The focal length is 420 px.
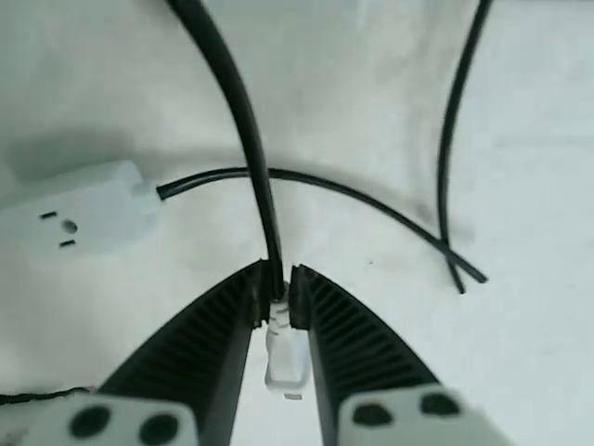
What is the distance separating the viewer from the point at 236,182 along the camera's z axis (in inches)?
6.23

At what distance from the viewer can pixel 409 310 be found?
0.181 m

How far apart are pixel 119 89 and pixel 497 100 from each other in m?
0.126

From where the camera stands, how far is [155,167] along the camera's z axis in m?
0.154

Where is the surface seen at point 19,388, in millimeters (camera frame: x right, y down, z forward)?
(-148, 86, 217)

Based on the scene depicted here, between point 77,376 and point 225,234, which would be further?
point 77,376

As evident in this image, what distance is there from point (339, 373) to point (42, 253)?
0.124 meters

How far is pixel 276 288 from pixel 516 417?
159 millimetres

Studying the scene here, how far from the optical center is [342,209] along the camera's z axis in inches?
6.29

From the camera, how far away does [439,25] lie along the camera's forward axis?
13.1 cm

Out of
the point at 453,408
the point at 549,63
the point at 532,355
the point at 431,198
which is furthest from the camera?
the point at 532,355

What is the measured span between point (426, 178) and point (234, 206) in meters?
0.073

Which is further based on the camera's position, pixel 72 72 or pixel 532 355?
pixel 532 355

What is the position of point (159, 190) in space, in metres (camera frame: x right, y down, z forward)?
(-0.054, -0.012, 0.155)

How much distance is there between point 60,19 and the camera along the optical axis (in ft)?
0.434

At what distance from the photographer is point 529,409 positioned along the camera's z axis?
206 mm

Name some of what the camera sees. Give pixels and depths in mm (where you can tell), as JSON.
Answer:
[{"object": "block cord", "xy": [353, 195]}, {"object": "table", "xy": [520, 111], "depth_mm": 141}, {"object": "white plug", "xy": [283, 358]}, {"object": "socket block", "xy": [79, 218], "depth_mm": 148}]

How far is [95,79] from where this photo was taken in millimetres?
140
